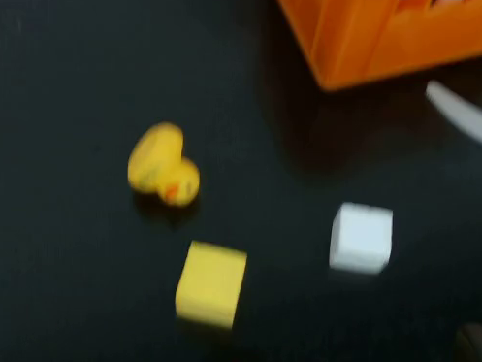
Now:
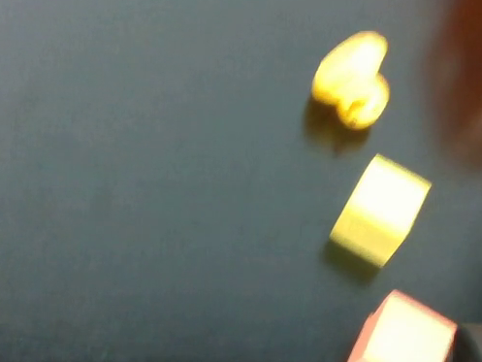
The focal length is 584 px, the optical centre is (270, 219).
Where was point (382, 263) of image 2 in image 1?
[227, 326]
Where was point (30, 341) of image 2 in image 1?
out of view
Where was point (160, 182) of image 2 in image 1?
[0, 313]
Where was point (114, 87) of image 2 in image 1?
out of view
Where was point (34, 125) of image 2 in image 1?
out of view
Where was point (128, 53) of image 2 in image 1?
out of view
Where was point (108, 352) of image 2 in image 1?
out of view
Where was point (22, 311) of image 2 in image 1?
out of view
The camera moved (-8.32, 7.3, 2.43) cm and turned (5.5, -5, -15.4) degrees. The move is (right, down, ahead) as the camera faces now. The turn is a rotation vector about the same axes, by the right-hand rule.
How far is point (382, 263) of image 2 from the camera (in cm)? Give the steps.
Match in image 1: (227, 326)
Lens distortion: small
With the camera's turn undone = (227, 326) rotated by (-5.5, 5, 15.4) degrees = (242, 375)
Shift in x = 242 - 382 = -140 px
Pixels from centre = 242 - 270 = -28 px
Depth = (focal length × move right - pixels from centre × move ahead) / shift = (584 × (-8.32) - (-28) × 2.43) / (-140) = (-4858.88 - (-68.04)) / (-140) = -4790.84 / (-140) = 34.2 cm
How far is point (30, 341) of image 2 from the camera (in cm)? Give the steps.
Match in image 1: out of view, so can't triangulate
Estimated depth ≈ 29.4 cm
